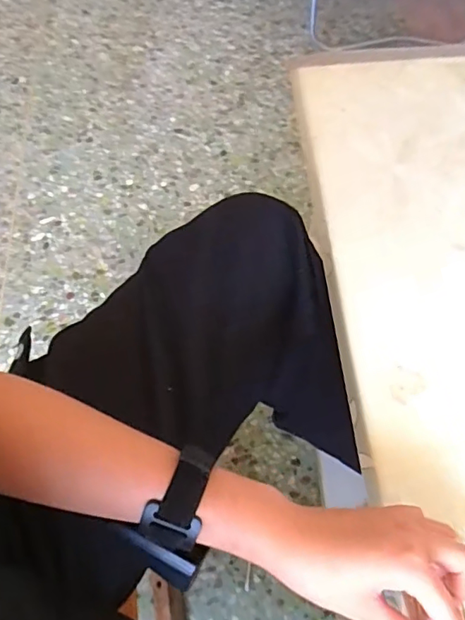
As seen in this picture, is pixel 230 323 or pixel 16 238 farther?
pixel 16 238

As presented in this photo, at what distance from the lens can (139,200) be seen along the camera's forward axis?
100.8 cm

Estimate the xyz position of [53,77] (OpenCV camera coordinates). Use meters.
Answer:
(-0.413, -0.542, 1.210)

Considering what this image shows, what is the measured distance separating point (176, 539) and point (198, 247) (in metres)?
0.250

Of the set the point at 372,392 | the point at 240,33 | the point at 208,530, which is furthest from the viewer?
the point at 240,33

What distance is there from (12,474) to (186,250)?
0.237m

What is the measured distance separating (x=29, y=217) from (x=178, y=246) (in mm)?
637

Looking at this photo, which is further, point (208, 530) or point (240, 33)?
point (240, 33)

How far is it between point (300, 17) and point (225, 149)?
470 mm

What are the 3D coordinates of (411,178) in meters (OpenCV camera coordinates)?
(0.180, -0.133, 0.516)

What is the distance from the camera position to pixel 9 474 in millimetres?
311

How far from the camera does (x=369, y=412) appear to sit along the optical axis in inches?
16.18

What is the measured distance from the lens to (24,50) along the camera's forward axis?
4.067 ft

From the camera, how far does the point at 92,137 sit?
110.2cm

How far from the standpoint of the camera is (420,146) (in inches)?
20.92

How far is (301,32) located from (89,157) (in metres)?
0.616

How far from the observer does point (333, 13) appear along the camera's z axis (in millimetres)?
1290

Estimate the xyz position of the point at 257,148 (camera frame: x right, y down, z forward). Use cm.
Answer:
(5.2, -33.5, 106.9)

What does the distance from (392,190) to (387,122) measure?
85mm

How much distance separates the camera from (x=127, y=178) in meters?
1.037

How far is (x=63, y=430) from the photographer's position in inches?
12.60

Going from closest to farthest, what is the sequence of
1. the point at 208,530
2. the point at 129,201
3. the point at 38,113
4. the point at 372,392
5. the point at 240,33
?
the point at 208,530 → the point at 372,392 → the point at 129,201 → the point at 38,113 → the point at 240,33

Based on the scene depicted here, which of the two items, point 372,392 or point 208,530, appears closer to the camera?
point 208,530
